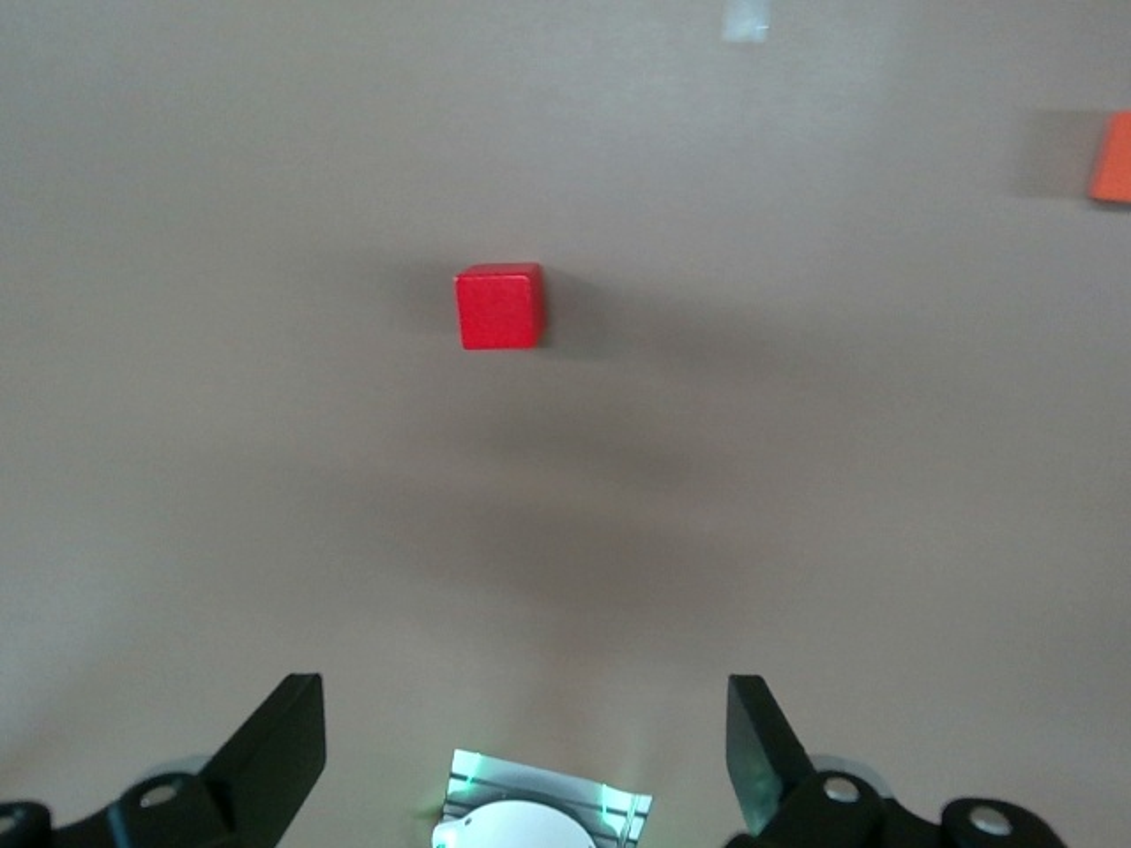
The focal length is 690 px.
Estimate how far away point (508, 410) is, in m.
0.52
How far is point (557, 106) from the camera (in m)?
0.43
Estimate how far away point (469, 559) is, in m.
0.57
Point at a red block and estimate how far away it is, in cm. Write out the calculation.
Location: (497, 295)
Edges: (458, 308), (543, 303)
Span in pixels = √((543 − 458)² + (308 − 303)²) = 85 px
Real span ≈ 5.5 cm
Depth = focal length × real span ÷ span in pixels = 690 × 5.5 ÷ 85 = 44.6 cm
